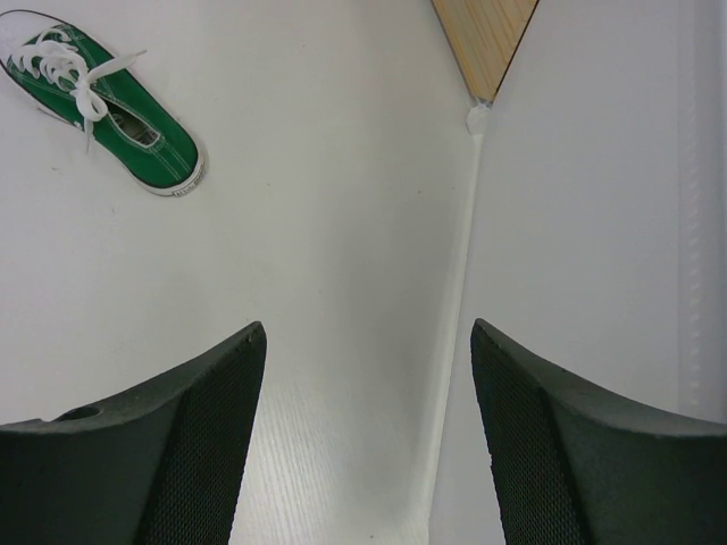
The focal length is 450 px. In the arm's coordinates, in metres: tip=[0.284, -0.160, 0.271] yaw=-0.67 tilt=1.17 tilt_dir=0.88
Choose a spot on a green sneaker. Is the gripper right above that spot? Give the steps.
Green sneaker: pixel (76, 82)
Spot straight below the gripper: (359, 379)
Gap right in the picture ~ -0.241 m
Gap up in the picture ~ 0.241 m
Picture right, in the arm's axes = (cos(yaw), sin(yaw)) = (cos(-0.67), sin(-0.67)) = (0.784, -0.621)
Picture up, in the arm's axes = (-sin(yaw), cos(yaw)) = (0.621, 0.784)
Move = gap right * picture right + gap up * picture up = -0.241 * (0.784, -0.621) + 0.241 * (0.621, 0.784) = (-0.039, 0.339) m
Goal = tip + move = (0.284, -0.160) + (-0.039, 0.339) = (0.245, 0.179) m
Length of the move = sqrt((-0.039)**2 + 0.339**2) = 0.341 m
Lined up (within 0.02 m)? 0.341 >= 0.02, so no
